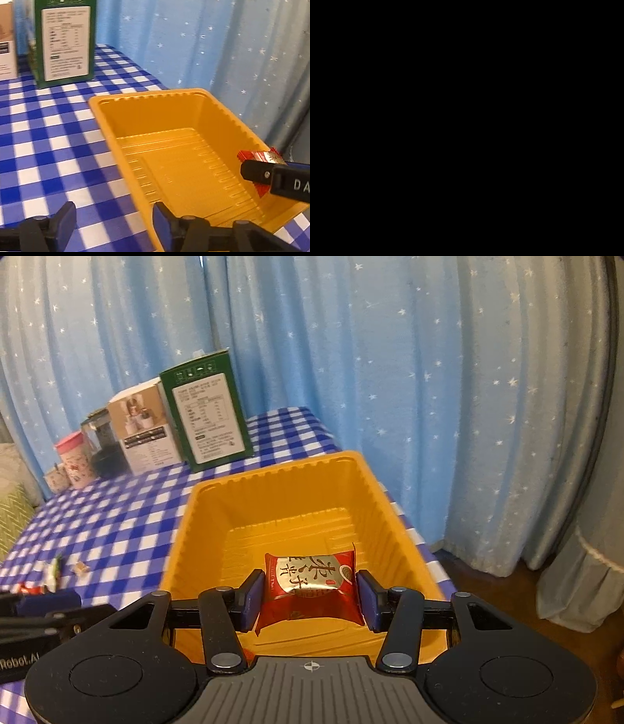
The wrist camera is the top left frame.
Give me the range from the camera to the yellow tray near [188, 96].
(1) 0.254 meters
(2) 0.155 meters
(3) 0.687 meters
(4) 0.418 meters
4
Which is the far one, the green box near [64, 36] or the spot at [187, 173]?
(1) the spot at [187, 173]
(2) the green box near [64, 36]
2
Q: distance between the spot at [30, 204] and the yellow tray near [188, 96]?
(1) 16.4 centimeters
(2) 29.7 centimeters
2
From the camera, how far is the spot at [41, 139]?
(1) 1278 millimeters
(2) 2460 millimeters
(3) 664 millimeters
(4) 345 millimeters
4
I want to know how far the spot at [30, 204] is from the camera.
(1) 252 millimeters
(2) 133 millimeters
1
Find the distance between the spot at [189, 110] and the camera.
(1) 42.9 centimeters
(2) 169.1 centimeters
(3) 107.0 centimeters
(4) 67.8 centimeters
1
